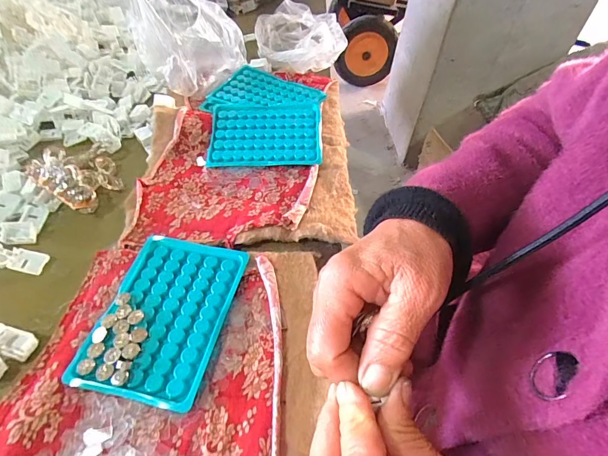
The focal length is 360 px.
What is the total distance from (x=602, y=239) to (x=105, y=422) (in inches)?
12.61

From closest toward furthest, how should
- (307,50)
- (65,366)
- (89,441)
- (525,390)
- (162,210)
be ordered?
(525,390), (89,441), (65,366), (162,210), (307,50)

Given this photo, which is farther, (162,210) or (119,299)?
(162,210)

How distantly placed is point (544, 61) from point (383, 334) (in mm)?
1353

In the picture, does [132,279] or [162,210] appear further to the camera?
[162,210]

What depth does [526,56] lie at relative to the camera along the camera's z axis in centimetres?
114.7

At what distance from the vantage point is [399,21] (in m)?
1.672

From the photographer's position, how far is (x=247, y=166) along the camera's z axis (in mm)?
399

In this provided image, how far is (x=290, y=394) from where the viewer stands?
0.818ft

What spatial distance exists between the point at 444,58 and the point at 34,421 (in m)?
1.300

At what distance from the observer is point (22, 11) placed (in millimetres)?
506

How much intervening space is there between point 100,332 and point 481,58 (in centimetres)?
130.7

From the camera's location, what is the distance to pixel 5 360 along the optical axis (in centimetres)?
26.0

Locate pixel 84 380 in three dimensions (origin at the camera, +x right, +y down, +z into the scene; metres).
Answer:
(-0.151, 0.105, 0.245)

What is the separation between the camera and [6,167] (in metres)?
0.388

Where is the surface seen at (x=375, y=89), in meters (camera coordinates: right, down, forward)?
(0.364, -0.708, 1.820)

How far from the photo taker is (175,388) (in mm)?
245

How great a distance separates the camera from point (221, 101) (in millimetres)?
449

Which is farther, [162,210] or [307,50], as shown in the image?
[307,50]

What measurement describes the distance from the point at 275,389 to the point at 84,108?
412mm

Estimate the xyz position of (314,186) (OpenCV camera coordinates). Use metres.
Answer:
(0.011, -0.044, 0.378)

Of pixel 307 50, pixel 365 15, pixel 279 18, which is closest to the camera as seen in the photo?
pixel 307 50

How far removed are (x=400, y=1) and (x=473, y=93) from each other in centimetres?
69.8
